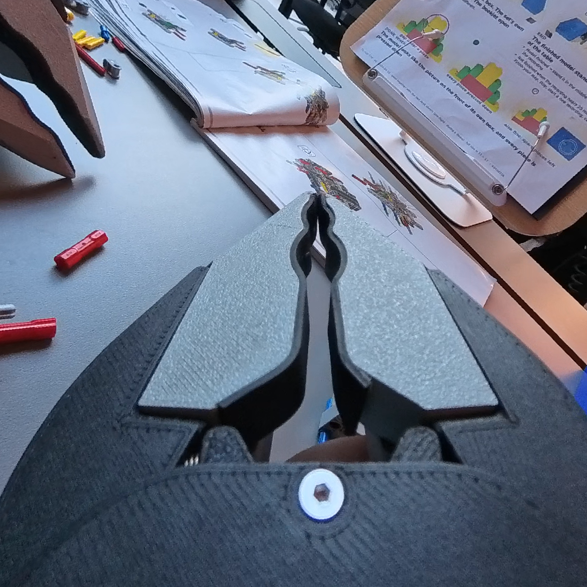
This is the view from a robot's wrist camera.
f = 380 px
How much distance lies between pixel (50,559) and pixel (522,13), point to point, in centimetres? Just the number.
54.2

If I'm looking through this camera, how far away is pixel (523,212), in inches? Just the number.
14.8

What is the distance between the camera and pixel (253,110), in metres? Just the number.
0.312

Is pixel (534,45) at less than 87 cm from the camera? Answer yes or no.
yes

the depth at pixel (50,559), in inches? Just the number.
2.0

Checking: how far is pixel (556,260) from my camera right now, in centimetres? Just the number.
177.8

